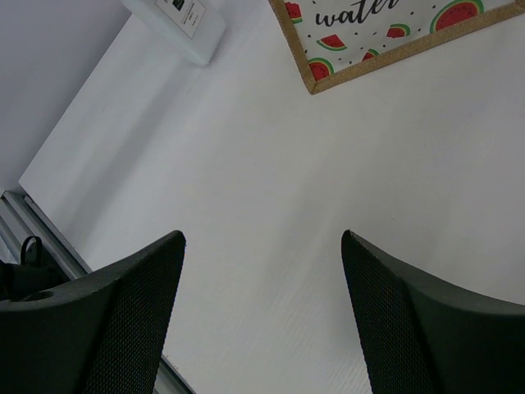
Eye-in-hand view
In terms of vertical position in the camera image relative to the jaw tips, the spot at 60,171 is further up.
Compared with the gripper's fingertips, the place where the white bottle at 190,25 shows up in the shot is higher.
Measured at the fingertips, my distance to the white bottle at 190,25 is 15.4 inches.
